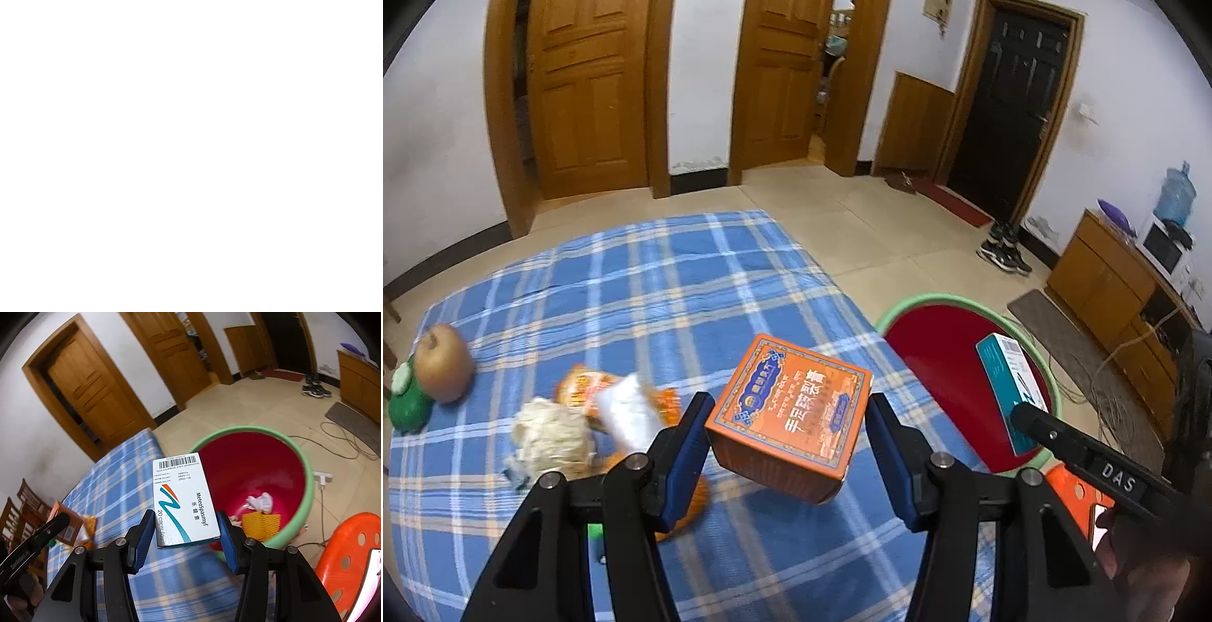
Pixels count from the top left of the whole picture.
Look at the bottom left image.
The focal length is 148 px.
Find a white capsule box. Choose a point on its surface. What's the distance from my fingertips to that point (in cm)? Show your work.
Where the fingertips would meet: at (188, 515), depth ≈ 12.9 cm
White capsule box: at (183, 500), depth ≈ 12.1 cm
Ahead = object depth − fingertip depth = 12.1 − 12.9 = -0.8 cm
Right of the fingertips ≈ -0.4 cm
Down from the fingertips ≈ -1.5 cm
Total distance = √(ahead² + right² + down²) = √((-0.8)² + (-0.4)² + (-1.5)²) = 1.7 cm
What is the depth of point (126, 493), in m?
0.28
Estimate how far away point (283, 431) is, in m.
0.90
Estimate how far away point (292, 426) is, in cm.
88.4
